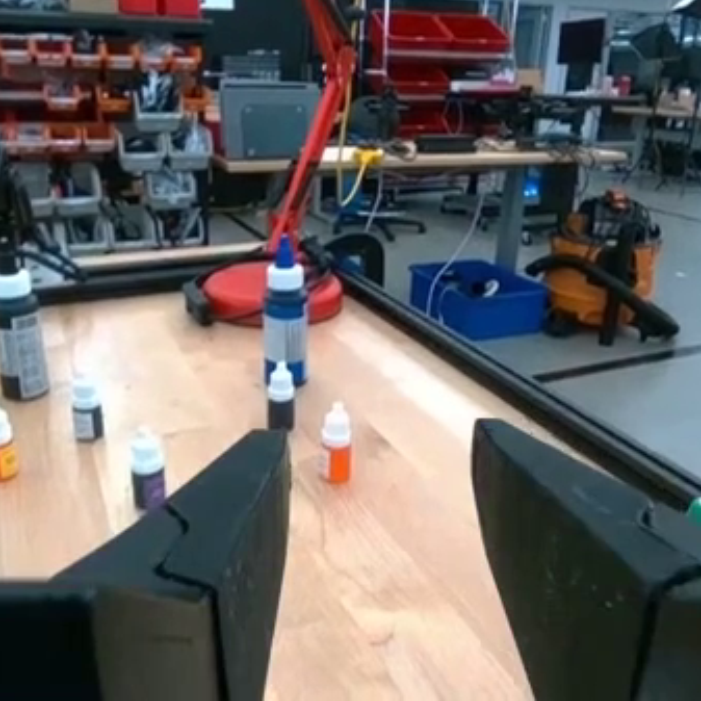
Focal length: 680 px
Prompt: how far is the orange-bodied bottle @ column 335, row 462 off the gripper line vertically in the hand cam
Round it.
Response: Down by 16 cm

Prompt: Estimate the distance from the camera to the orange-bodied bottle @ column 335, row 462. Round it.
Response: 41 cm

